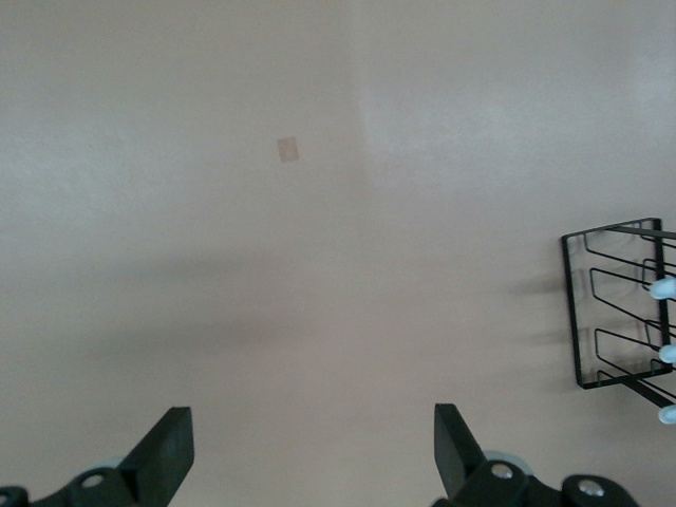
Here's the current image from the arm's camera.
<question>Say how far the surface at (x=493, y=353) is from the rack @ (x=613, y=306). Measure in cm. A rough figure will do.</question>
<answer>17 centimeters</answer>
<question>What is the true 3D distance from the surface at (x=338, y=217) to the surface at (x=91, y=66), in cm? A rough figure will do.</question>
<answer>36 centimeters</answer>
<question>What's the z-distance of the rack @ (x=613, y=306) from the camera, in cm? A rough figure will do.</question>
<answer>55 centimeters</answer>
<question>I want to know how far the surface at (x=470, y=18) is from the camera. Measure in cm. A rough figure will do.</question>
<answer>51 centimeters</answer>
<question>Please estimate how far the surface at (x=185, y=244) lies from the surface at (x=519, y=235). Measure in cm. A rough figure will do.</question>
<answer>45 centimeters</answer>
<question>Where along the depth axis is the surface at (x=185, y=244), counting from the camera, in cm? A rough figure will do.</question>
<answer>54 centimeters</answer>
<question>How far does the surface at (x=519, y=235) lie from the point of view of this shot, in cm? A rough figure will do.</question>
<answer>55 centimeters</answer>
